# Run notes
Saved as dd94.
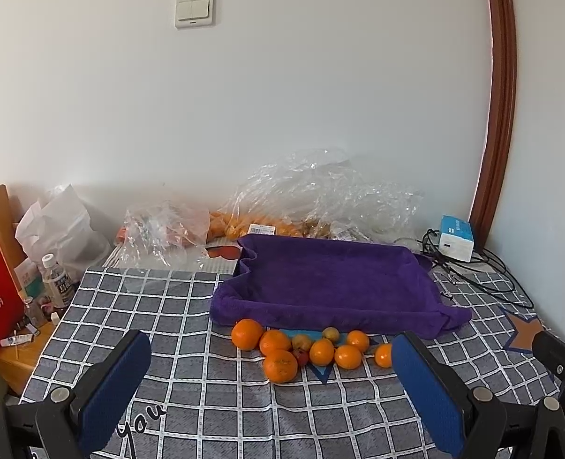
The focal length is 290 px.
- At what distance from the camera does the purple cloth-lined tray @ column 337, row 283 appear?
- ~19.4 in
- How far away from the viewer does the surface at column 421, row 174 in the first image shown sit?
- ~26.9 in
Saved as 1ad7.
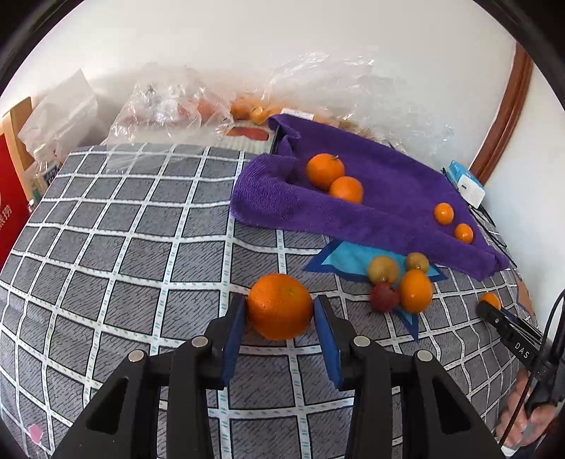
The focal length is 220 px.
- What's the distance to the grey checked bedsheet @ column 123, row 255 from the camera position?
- ~5.2 in
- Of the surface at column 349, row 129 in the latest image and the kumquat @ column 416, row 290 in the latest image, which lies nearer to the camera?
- the kumquat @ column 416, row 290 in the latest image
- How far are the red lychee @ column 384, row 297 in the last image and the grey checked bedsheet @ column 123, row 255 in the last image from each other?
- ~7.7 in
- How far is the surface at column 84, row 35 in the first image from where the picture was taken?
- ~18.2 in
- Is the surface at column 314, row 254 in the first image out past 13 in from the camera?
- yes
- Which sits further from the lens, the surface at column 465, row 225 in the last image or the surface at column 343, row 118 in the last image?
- the surface at column 343, row 118 in the last image
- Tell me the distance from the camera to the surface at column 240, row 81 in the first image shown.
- ~22.4 in
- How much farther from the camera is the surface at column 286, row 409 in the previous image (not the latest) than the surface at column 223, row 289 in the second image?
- 5.5 in
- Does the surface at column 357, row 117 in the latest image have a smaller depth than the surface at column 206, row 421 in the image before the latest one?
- no
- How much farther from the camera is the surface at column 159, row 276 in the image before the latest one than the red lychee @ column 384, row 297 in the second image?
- 12.6 in
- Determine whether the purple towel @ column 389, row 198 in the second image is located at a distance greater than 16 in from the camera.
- no
